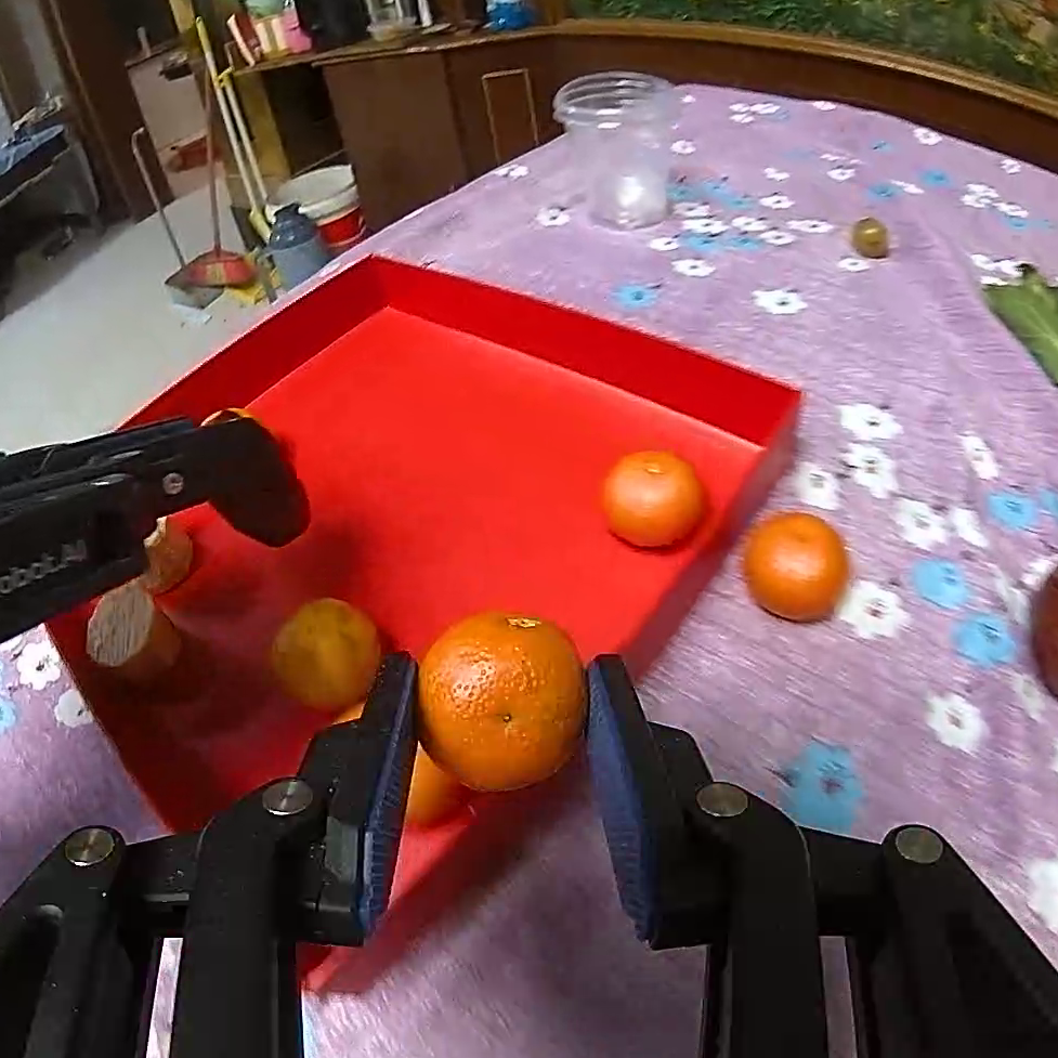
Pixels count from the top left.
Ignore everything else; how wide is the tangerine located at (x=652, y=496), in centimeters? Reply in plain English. For the tangerine located at (x=652, y=496), the width is 3.3 cm.
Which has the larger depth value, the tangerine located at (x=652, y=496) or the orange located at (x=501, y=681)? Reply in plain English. In terms of distance to the camera, between the tangerine located at (x=652, y=496) and the orange located at (x=501, y=681) the larger belongs to the tangerine.
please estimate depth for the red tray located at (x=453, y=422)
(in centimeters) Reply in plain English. The camera sees the red tray located at (x=453, y=422) at a depth of 27.5 cm.
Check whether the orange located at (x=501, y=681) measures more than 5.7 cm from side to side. No
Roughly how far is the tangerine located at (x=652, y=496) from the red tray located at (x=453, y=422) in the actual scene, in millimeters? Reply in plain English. In the real scene, the tangerine located at (x=652, y=496) and the red tray located at (x=453, y=422) are separated by 103 mm, point to point.
